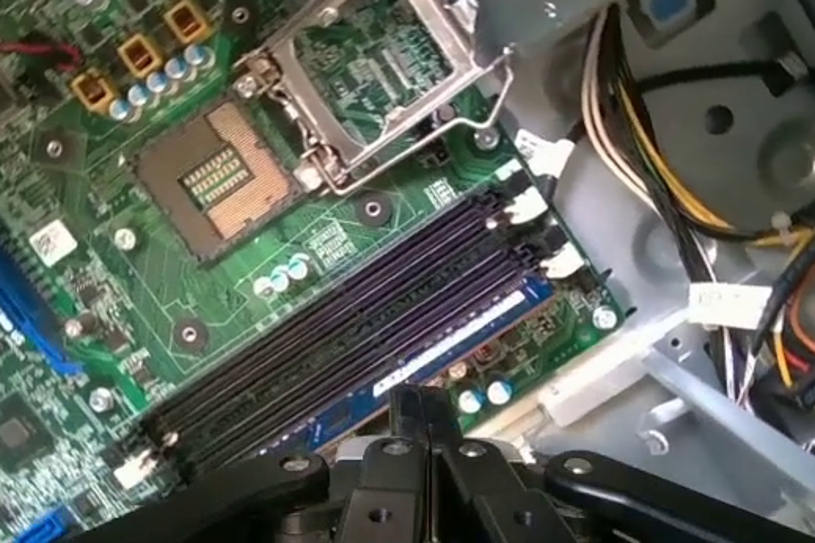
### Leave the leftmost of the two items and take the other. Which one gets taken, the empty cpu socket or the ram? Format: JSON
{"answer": "the ram"}

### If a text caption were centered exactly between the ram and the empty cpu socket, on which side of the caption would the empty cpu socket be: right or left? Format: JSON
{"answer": "left"}

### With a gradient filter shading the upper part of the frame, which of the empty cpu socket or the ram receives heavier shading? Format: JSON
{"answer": "the empty cpu socket"}

